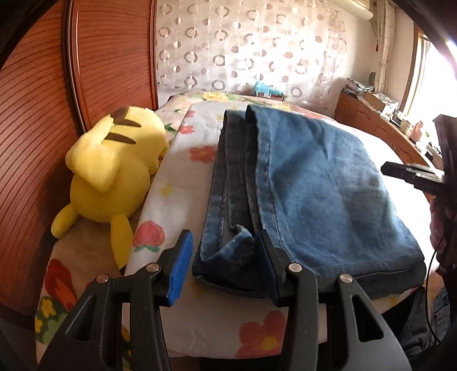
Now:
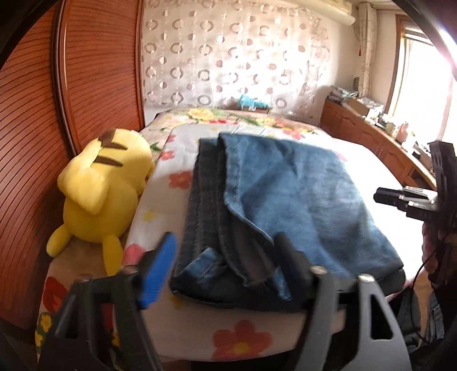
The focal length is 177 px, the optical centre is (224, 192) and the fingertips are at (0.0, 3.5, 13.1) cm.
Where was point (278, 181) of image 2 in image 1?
[309, 160]
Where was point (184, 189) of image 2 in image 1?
[207, 163]
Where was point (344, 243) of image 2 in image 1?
[374, 229]
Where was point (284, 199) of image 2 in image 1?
[315, 179]
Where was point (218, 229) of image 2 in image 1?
[249, 206]
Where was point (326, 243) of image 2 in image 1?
[358, 227]
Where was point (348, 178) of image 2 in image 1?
[373, 165]
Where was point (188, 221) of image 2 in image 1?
[213, 197]
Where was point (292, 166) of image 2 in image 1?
[323, 146]
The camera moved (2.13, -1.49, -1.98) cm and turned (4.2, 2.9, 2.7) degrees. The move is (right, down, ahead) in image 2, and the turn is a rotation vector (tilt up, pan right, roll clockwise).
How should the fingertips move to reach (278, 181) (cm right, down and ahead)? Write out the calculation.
Match in image 1: (309, 160)
Lens distortion: too large to triangulate
Depth ≈ 21.7 cm
Right of the camera ≈ 6.9 cm
Down from the camera ≈ -1.3 cm
From the fingertips = (right, down, depth) - fingertips = (6.9, -1.3, 21.7) - (0.0, 3.5, 13.1) = (6.9, -4.8, 8.6) cm
Would closing now pinch that exact spot? no
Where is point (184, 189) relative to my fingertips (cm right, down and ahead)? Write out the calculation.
Match in image 1: (207, 163)
Lens distortion: small
Without the rotation = (207, 163) rotated by (-4.2, -2.9, -2.7) degrees = (197, 177)
Disparity in x = 197 - 184 = 13 px
Pixels from centre = 197 - 224 = -27 px
Depth = (focal length · move right - pixels from centre · move ahead) / disparity = (177 · 2.13 - (-27) · (-1.98)) / 13 = (377.01 - 53.46) / 13 = 323.55 / 13 = 24.9 cm
Right of the camera = (x - centre x) · depth / focal length = (184 - 224) · 24.9 / 177 = -5.6 cm
Down from the camera = (y - centre y) · depth / focal length = (189 - 192) · 24.9 / 177 = -0.4 cm
From the fingertips = (right, down, depth) - fingertips = (-5.6, -0.4, 24.9) - (0.0, 3.5, 13.1) = (-5.6, -3.9, 11.8) cm
Would closing now pinch that exact spot? no
